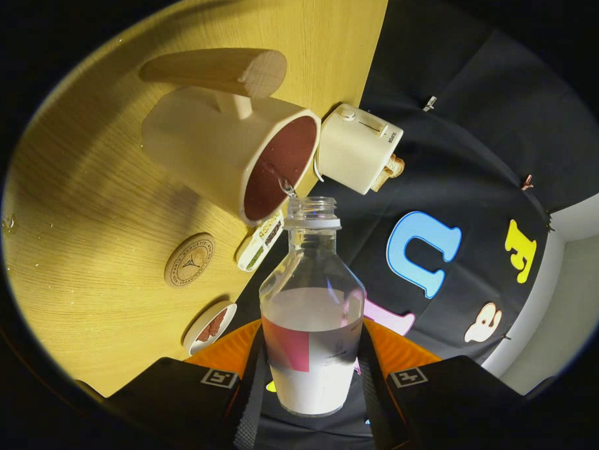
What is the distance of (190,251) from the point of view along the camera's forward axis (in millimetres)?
231

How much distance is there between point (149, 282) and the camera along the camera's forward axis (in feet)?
0.601

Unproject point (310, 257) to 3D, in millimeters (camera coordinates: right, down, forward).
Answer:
(5, 19, 107)

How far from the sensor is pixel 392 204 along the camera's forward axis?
2.434 feet

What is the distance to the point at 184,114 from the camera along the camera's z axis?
7.9 centimetres

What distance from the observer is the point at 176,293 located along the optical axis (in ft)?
0.797

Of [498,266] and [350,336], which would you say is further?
[498,266]

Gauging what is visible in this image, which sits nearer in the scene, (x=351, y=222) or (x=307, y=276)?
(x=307, y=276)

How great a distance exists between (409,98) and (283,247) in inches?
38.42

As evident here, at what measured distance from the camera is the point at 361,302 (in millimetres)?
104

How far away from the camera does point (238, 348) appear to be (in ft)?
0.311

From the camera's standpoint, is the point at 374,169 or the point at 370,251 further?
the point at 370,251

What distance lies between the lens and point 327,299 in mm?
95

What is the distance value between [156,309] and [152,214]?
150 mm

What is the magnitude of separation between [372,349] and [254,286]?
2.125 feet

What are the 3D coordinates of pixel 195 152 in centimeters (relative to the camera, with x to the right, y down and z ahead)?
(-4.5, -3.6, 7.9)

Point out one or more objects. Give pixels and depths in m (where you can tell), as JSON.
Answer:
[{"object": "narrow white packet", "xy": [260, 240], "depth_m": 0.404}, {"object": "small plate", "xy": [210, 328]}, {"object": "cup", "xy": [232, 154], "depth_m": 0.073}, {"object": "white toaster", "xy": [358, 147], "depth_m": 0.385}, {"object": "bottle", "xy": [311, 315], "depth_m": 0.093}, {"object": "table", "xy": [88, 249]}]

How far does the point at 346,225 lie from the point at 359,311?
64.4cm
